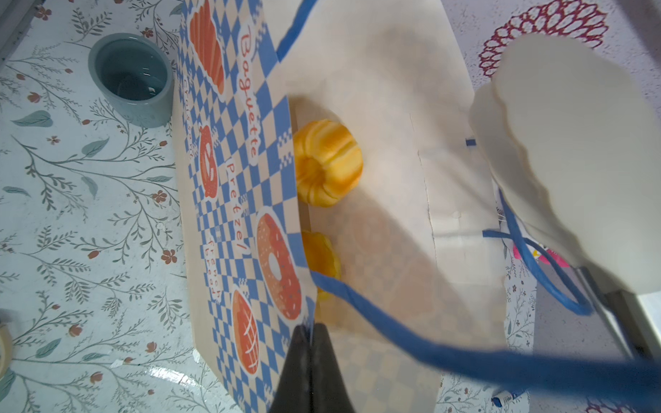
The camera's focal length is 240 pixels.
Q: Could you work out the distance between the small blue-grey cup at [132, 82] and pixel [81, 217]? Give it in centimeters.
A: 17.3 cm
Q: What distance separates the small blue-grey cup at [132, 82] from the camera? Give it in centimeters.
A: 29.4 cm
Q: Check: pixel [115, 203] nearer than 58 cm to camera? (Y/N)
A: Y
